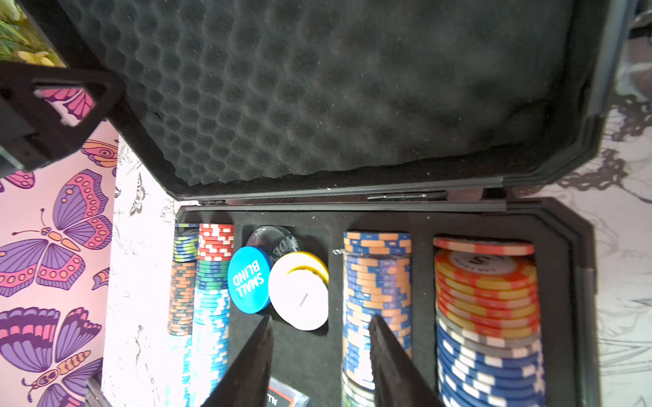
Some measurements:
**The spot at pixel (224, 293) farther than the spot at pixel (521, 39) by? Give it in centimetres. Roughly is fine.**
11

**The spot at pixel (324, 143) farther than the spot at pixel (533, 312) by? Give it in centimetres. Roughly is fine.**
6

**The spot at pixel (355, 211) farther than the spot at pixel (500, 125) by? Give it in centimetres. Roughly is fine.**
4

